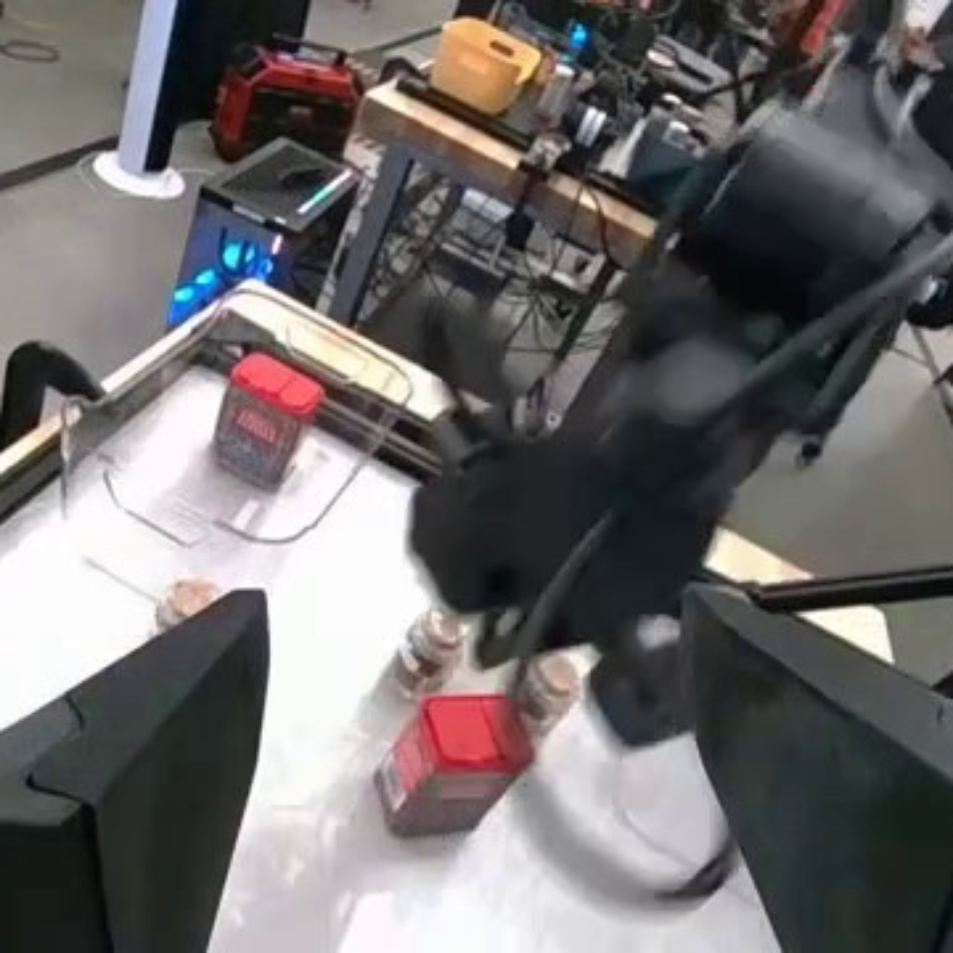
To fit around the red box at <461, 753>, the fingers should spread 65 millimetres.
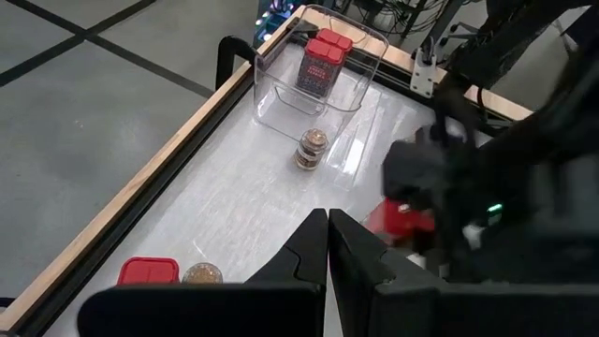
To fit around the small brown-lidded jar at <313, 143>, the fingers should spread 39 millimetres.
